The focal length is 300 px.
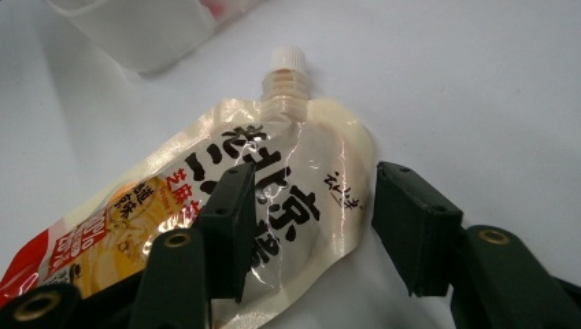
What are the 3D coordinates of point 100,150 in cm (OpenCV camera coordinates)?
(-10.7, -0.8, 16.7)

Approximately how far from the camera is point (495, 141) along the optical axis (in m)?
0.111

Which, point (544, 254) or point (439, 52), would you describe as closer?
point (544, 254)

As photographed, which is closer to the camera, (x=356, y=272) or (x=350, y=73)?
(x=356, y=272)

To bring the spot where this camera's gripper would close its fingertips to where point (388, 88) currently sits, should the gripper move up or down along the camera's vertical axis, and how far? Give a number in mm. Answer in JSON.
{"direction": "up", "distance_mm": 41}

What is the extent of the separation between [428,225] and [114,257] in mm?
107

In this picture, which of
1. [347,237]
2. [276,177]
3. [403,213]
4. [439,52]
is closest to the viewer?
[403,213]

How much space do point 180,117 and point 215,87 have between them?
0.026 meters

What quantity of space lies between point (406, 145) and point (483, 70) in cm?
4.9

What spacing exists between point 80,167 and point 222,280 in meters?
0.141

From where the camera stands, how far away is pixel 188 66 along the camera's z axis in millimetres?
182

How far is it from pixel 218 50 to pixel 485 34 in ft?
0.464

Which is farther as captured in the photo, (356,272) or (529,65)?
(529,65)

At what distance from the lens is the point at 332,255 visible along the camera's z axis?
3.69 inches

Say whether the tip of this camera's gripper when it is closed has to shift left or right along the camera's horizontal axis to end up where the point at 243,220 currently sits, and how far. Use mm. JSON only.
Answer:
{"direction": "left", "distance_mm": 21}

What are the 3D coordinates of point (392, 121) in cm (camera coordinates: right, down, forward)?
(4.4, -1.8, 12.7)

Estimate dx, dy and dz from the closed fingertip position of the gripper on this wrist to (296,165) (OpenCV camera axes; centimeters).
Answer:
(-0.6, -0.6, 0.6)

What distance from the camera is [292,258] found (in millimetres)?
100

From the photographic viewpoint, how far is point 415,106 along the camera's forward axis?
127mm

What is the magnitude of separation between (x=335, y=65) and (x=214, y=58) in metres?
0.075

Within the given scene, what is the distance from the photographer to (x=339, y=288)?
0.101m

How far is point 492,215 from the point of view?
0.099 meters

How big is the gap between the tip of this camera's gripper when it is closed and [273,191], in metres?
0.016

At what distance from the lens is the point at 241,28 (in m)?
0.186

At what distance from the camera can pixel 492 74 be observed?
0.125 meters

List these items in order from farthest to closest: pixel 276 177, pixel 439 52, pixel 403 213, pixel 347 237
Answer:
pixel 439 52
pixel 276 177
pixel 347 237
pixel 403 213

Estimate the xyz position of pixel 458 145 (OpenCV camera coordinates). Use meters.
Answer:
(0.065, -0.007, 0.114)
